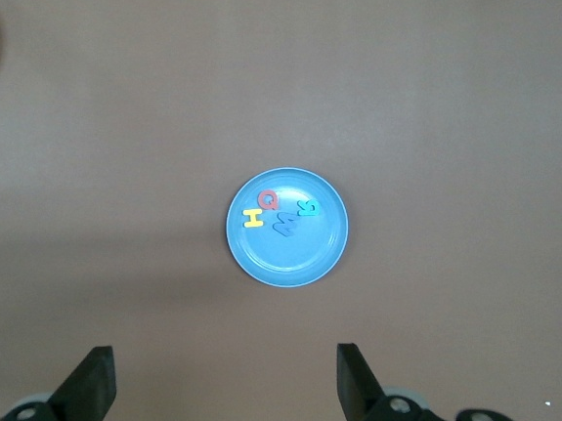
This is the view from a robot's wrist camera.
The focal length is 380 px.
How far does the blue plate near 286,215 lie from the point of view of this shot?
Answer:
That's 62.7 centimeters.
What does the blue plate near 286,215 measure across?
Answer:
Close to 19.5 centimeters.
